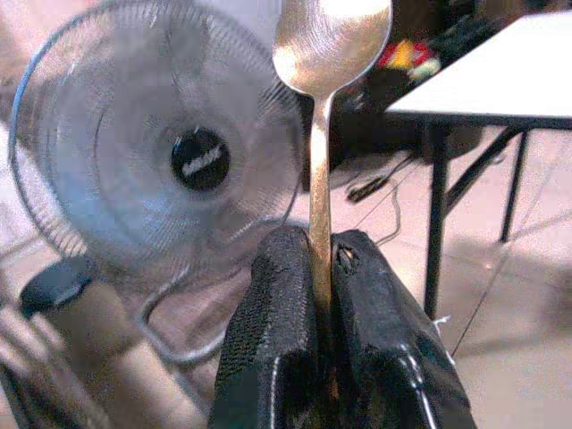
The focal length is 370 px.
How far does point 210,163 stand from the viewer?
56.0cm

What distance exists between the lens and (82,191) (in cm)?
48.2

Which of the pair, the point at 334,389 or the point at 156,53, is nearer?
the point at 334,389

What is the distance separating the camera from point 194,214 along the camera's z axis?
0.58 meters

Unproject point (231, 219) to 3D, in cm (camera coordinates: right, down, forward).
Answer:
(-10.0, 0.7, 64.5)

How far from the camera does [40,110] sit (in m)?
0.45

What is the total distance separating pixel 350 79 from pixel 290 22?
3.4 cm

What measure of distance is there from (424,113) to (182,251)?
45.0cm

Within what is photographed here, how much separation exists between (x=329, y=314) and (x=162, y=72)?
1.706ft

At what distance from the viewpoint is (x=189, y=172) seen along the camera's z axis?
54.4cm

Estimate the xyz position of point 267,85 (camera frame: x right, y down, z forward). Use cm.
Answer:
(-3.5, -22.1, 61.4)

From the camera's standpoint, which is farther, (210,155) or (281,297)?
(210,155)

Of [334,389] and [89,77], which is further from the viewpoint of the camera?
[89,77]

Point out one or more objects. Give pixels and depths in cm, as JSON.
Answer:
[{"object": "gold spoon", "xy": [320, 133], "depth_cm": 11.4}]

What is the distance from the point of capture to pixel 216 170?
573mm

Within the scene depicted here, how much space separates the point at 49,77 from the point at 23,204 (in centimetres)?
16.8

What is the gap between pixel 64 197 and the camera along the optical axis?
475mm

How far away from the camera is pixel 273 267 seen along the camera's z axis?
2.89 inches
